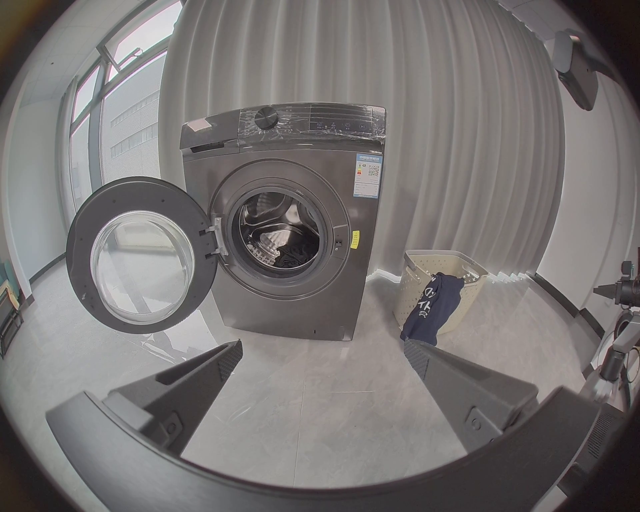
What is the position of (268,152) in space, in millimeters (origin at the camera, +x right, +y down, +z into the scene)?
(-132, -263, 394)

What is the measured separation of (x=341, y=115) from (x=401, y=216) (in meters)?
0.827

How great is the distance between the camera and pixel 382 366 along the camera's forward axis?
598 mm

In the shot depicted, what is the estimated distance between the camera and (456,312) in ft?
2.118

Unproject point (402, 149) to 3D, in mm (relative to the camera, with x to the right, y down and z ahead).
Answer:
(489, -629, 868)

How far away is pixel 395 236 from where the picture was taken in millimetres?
1095

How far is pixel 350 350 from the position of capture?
0.675 metres

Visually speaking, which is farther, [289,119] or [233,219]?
[233,219]

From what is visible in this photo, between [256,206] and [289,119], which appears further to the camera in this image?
[256,206]

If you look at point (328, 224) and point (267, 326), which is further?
point (267, 326)

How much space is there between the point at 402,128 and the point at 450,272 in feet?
2.831

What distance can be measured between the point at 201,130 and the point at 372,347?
0.994 m

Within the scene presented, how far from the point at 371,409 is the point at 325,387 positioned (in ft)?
0.590

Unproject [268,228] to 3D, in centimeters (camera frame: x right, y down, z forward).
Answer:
(-24.5, -12.6, 80.0)

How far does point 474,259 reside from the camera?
3.653ft

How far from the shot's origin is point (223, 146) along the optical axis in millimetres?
392

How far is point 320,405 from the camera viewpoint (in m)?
0.468

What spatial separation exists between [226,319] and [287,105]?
2.701 feet

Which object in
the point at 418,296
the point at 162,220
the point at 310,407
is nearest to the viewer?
the point at 162,220

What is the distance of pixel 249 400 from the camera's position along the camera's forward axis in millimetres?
459

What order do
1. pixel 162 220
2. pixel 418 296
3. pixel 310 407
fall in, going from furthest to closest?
1. pixel 418 296
2. pixel 310 407
3. pixel 162 220

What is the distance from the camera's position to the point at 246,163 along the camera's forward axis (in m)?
0.411

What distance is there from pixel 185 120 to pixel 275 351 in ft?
4.540
